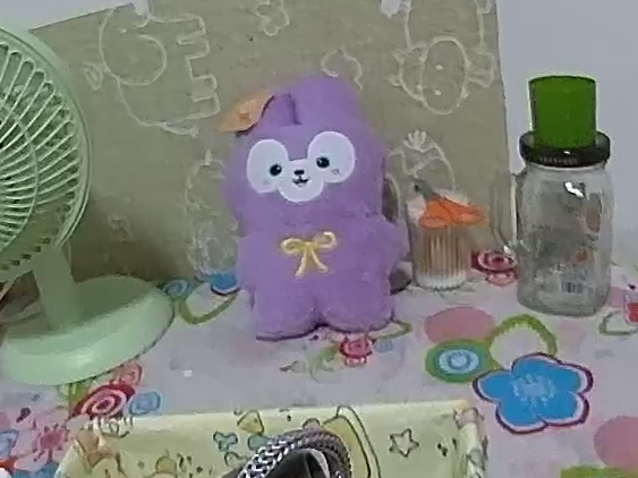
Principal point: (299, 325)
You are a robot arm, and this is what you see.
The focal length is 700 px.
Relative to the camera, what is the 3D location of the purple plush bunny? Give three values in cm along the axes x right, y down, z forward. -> [0.7, -13.0, 55.7]
